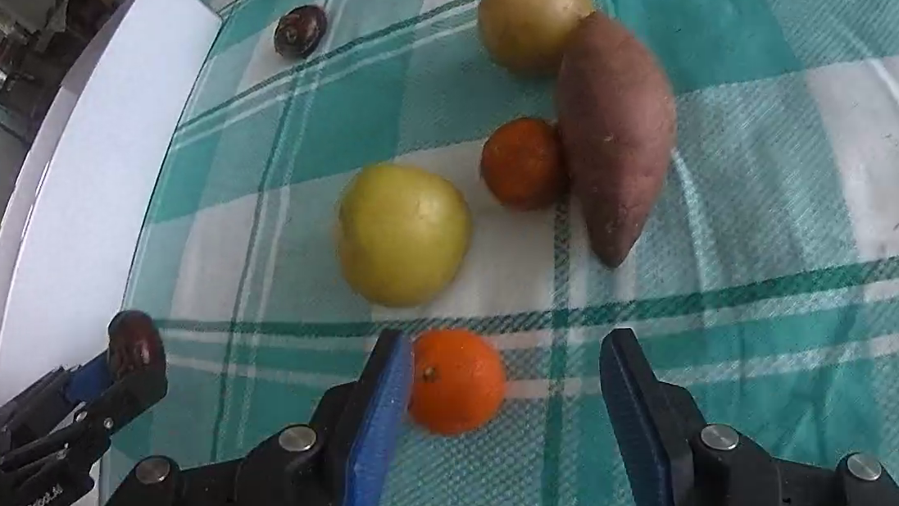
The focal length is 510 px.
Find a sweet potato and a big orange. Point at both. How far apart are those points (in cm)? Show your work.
Sweet potato: pixel (615, 93), depth ≈ 14.9 cm
Big orange: pixel (460, 383), depth ≈ 14.3 cm
Gap across the image ≈ 9.9 cm
Depth gap = 14.9 - 14.3 = 0.6 cm
Total distance = √(gap across the image² + depth gap²) = √(9.9² + 0.6²) = 9.9 cm
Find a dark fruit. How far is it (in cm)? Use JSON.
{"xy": [300, 31], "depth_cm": 30.3}
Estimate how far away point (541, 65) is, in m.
0.193
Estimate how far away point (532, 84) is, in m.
0.210
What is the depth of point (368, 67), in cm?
27.2
